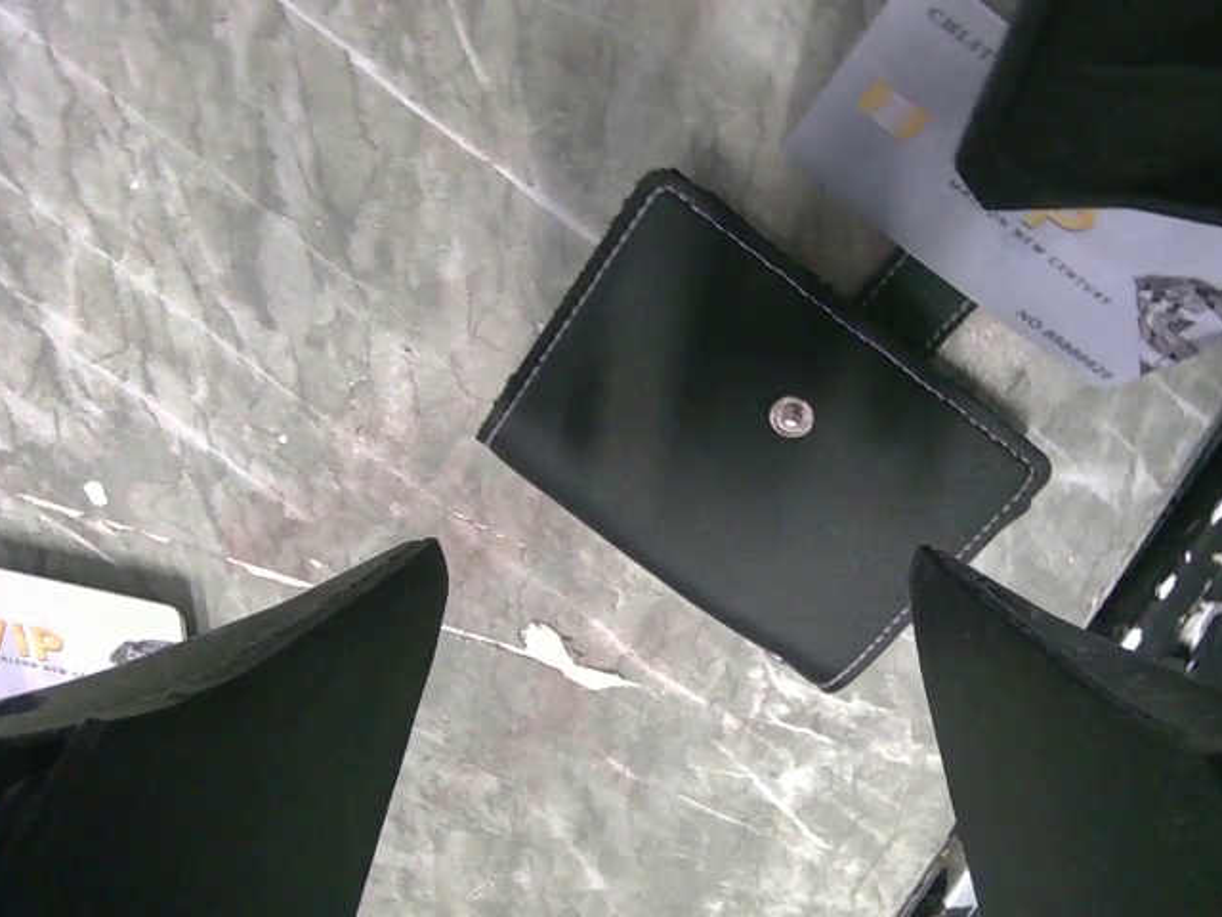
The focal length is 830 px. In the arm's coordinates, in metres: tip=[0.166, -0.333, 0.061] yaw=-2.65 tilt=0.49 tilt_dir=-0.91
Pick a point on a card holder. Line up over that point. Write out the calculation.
Card holder: at (760, 430)
Spot straight below the gripper: (696, 480)
Offset right in the picture ≈ 0.015 m
Offset up in the picture ≈ 0.013 m
Picture right, in the arm's axes = (cos(yaw), sin(yaw)) = (cos(-2.65), sin(-2.65)) = (-0.882, -0.472)
Picture up, in the arm's axes = (-sin(yaw), cos(yaw)) = (0.472, -0.882)
Move = offset right × picture right + offset up × picture up = 0.015 × (-0.882, -0.472) + 0.013 × (0.472, -0.882) = (-0.007, -0.019) m
Target = tip + move = (0.166, -0.333) + (-0.007, -0.019) = (0.159, -0.352) m
Length of the move = √((-0.007)² + (-0.019)²) = 0.02025 m
Lined up before the move (within 0.02 m)? 0.02025 ≥ 0.02, so no
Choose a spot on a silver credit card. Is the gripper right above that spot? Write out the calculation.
Silver credit card: at (1066, 277)
Spot straight below the gripper: (696, 480)
Offset right in the picture ≈ 0.070 m
Offset up in the picture ≈ 0.046 m
Picture right, in the arm's axes = (cos(yaw), sin(yaw)) = (cos(-2.65), sin(-2.65)) = (-0.882, -0.472)
Picture up, in the arm's axes = (-sin(yaw), cos(yaw)) = (0.472, -0.882)
Move = offset right × picture right + offset up × picture up = 0.070 × (-0.882, -0.472) + 0.046 × (0.472, -0.882) = (-0.040, -0.074) m
Target = tip + move = (0.166, -0.333) + (-0.040, -0.074) = (0.126, -0.407) m
Length of the move = √((-0.040)² + (-0.074)²) = 0.084 m
Lined up (within 0.02 m)? 0.084 ≥ 0.02, so no
